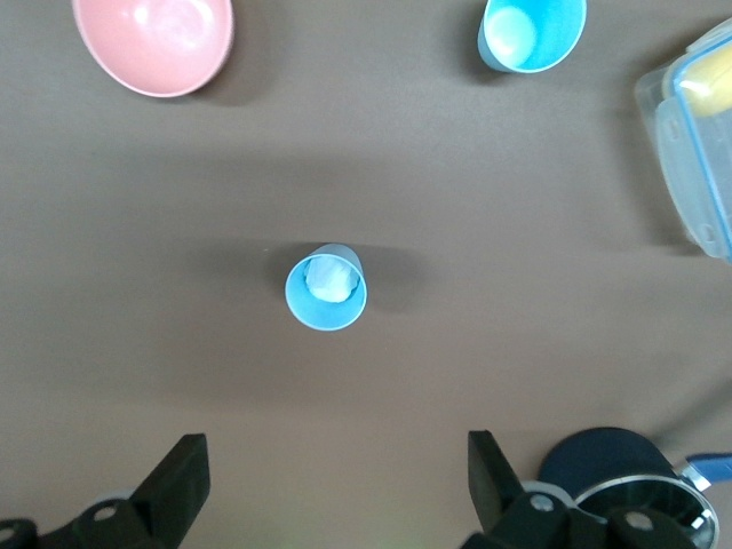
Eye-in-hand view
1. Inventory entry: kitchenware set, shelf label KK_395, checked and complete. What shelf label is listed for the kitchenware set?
The shelf label listed is KK_395.
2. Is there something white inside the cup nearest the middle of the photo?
Yes, there's something white inside it.
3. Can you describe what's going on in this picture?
A camera looks down at a plain greyish-brown surface with a few kitchen-type items spread around it, including a pink bowl, blue cups, a clear container with a blue rim and a dark pot with a blue handle. Two black gripper fingers reach in from the bottom edge.
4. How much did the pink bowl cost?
The photo doesn't show what the pink bowl cost, so I can't tell.
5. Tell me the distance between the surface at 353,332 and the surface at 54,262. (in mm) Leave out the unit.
352
